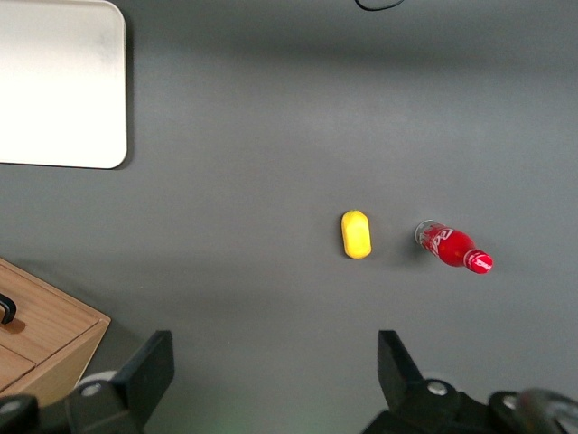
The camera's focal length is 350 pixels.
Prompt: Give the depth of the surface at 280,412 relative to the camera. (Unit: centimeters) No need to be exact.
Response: 66 centimeters

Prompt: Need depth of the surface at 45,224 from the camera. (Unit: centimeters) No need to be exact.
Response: 61 centimeters

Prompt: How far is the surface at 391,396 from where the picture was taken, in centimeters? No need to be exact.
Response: 12 centimeters

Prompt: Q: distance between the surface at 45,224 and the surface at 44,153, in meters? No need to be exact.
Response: 0.13 meters

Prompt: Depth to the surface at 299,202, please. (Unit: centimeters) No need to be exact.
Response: 60 centimeters

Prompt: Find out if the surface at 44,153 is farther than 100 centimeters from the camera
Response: No

